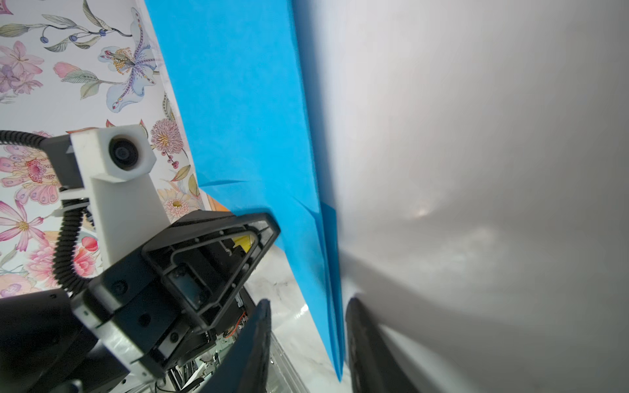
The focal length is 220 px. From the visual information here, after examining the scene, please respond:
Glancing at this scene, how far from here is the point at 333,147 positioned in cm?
7.1

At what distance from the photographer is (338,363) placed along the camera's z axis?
107mm

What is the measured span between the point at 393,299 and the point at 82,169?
0.169 m

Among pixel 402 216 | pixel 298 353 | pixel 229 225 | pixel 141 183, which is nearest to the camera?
pixel 402 216

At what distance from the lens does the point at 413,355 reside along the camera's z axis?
2.88 inches

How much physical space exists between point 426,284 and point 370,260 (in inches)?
0.78

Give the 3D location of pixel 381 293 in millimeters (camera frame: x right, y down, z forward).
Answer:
(26, 36, 78)

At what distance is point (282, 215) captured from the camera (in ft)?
0.349

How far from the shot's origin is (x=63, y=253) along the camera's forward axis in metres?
0.124

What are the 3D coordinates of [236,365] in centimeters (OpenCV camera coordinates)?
(-2.0, 4.7, 6.2)

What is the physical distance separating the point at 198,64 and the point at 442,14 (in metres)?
0.110

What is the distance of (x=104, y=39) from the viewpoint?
1.726 ft

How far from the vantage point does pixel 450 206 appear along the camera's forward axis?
0.048 m

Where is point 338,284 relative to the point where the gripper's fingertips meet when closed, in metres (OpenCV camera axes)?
(0.015, -0.011, 0.001)

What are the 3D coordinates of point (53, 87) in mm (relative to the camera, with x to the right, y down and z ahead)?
(-570, -207, 491)

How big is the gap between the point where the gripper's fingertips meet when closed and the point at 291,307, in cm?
9.4

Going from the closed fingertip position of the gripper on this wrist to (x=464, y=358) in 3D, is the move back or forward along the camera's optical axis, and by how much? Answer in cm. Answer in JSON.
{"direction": "back", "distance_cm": 3.7}

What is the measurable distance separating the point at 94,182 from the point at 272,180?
10.8 cm

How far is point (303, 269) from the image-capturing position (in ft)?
0.359

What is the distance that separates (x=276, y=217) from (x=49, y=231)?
71.1cm

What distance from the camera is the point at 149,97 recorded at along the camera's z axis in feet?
1.924

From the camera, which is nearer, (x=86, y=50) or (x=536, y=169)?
(x=536, y=169)

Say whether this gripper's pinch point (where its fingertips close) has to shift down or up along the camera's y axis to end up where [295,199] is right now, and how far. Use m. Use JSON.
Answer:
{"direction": "up", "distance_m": 0.045}

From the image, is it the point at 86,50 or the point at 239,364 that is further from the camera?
the point at 86,50

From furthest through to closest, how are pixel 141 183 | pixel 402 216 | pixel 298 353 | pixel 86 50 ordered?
pixel 86 50, pixel 298 353, pixel 141 183, pixel 402 216

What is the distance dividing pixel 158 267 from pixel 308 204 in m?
0.104

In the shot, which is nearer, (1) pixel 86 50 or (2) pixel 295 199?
(2) pixel 295 199
